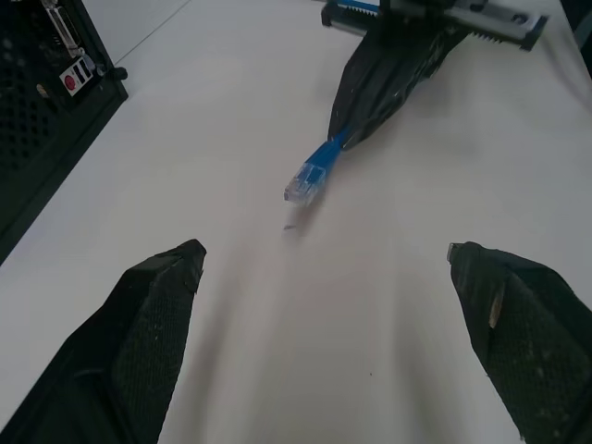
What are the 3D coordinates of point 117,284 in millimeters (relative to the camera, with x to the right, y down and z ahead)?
(-36, 12, 73)

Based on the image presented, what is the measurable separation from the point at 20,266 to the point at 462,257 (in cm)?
21.9

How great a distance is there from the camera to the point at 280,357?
0.150 m

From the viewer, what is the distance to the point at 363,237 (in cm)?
18.3

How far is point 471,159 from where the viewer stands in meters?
0.212

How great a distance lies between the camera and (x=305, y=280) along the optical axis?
0.562ft

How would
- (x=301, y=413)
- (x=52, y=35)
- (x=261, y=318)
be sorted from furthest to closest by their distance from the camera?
(x=52, y=35)
(x=261, y=318)
(x=301, y=413)

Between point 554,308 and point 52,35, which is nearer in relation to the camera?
point 554,308

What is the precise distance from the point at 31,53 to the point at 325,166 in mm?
185

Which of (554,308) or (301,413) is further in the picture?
(301,413)

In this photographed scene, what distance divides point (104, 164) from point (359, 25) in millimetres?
185

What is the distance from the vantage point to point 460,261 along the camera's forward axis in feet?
0.314

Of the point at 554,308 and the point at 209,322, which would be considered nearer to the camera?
the point at 554,308

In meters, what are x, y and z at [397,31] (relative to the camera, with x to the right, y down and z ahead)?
(0.053, -0.100, 0.187)

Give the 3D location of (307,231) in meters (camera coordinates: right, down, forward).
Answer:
(0.006, 0.004, 0.189)

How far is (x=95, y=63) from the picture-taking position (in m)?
0.262

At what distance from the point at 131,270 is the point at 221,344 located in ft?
0.289

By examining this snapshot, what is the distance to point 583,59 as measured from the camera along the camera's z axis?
0.271m

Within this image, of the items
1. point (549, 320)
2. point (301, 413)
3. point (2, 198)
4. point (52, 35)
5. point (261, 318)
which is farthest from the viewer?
point (52, 35)

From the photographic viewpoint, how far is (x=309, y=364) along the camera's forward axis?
14.7 centimetres

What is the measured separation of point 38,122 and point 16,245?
74mm

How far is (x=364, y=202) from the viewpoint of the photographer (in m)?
0.198

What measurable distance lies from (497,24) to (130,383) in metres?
0.199
